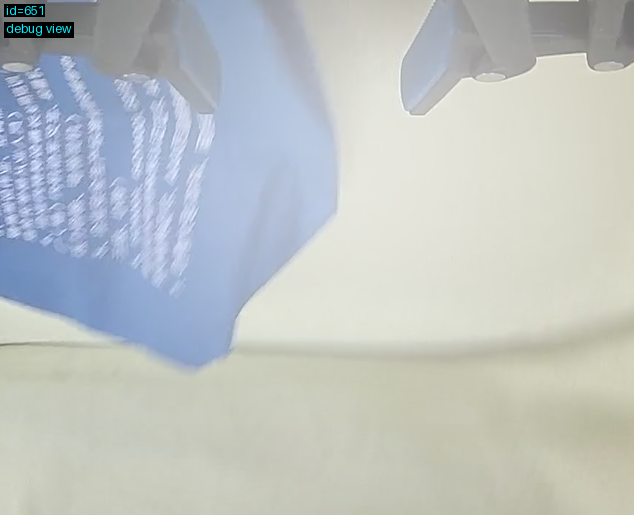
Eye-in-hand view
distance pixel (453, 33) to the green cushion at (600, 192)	27.0 cm
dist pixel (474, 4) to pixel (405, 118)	20.6 cm
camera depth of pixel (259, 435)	38.8 cm
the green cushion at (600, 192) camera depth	31.1 cm
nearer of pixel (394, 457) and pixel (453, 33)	Pixel (453, 33)
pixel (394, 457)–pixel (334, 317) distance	11.6 cm
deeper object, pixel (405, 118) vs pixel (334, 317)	Pixel (334, 317)
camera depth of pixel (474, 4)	7.3 cm
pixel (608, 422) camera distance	36.7 cm
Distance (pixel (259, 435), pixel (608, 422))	27.0 cm
